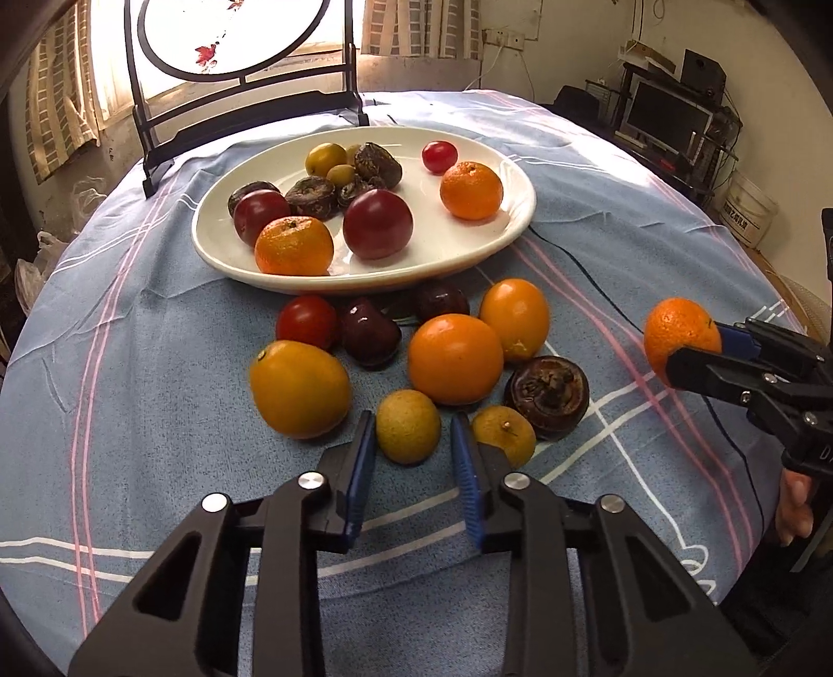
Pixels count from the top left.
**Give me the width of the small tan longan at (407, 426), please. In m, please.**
0.024 m

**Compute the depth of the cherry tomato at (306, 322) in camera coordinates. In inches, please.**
5.4 in

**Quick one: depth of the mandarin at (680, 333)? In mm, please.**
100 mm

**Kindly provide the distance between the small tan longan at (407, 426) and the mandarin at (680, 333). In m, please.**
0.119 m

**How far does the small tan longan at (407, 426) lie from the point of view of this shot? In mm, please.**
111 mm

